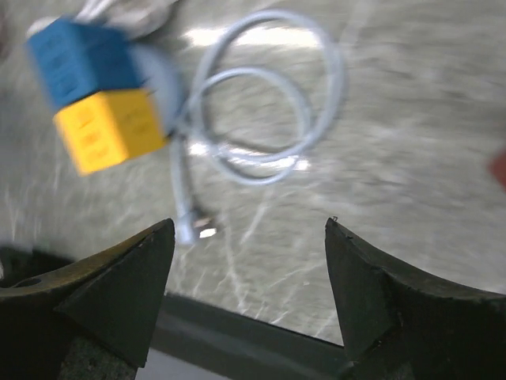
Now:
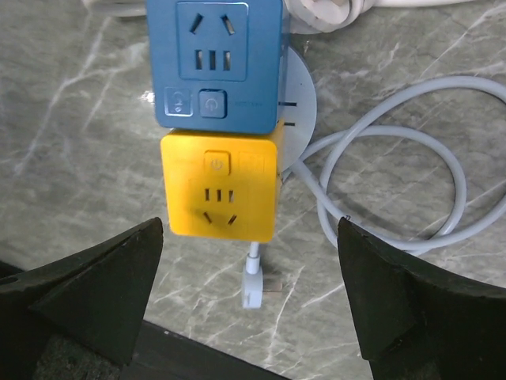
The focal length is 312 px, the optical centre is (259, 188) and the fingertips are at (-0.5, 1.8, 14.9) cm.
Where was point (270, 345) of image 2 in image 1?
[236, 288]
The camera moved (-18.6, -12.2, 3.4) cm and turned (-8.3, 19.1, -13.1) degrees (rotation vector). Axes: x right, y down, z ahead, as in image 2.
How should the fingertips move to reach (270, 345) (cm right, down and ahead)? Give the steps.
Same point in image 1: (236, 288)
Lens distortion: small
Corrected for the turn = (236, 288) rotated by (8.3, -19.1, 13.1) degrees = (109, 227)
Shift in x = 109 - 270 = -161 px
Pixels from centre = 109 - 259 = -150 px
Depth = (focal length * move right - pixels from centre * move ahead) / shift = (312 * (-18.6) - (-150) * 3.4) / (-161) = (-5803.2 - (-510)) / (-161) = -5293.2 / (-161) = 32.9 cm
Right of the camera ≈ 1.3 cm
Down from the camera ≈ 16.7 cm
Offset = (right, down, depth) - fingertips = (1.3, 16.7, 32.9) - (-0.5, 1.8, 14.9) = (1.8, 14.9, 18.0) cm
Between the fingers? no
